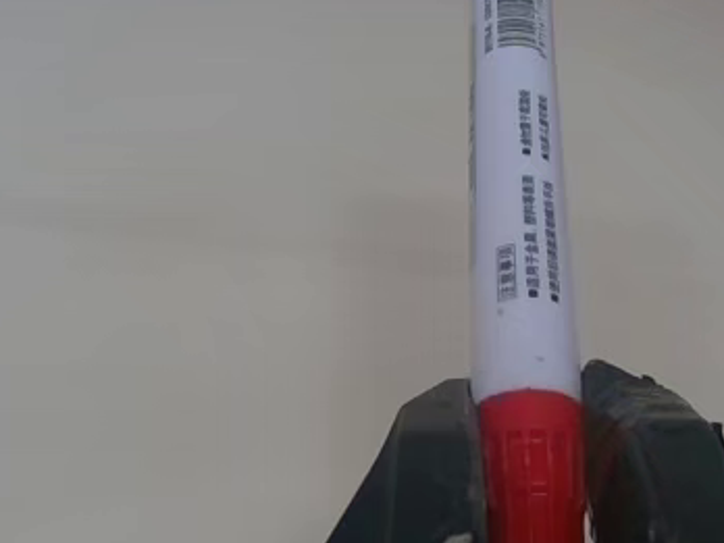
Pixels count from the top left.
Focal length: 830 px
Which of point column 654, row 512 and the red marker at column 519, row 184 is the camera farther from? red marker at column 519, row 184
